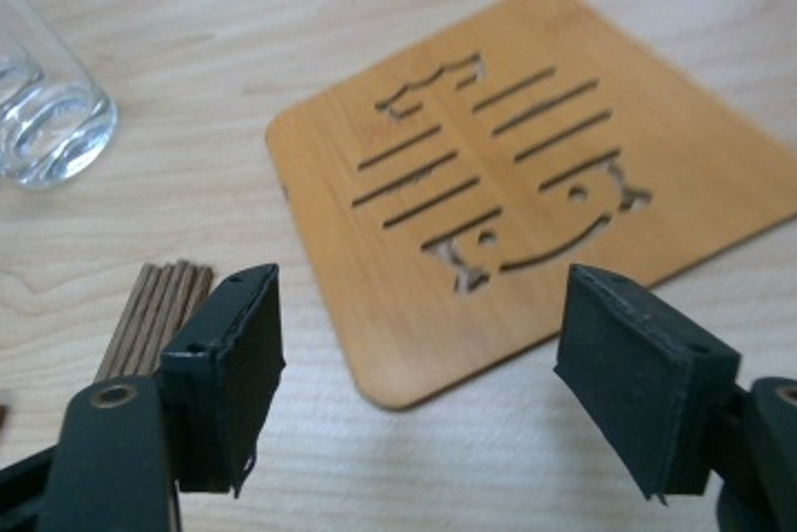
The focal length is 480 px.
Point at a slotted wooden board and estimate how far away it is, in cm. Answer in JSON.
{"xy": [523, 151], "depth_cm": 16.3}
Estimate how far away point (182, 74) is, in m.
0.256
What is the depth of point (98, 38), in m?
0.308
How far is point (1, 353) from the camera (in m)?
0.188
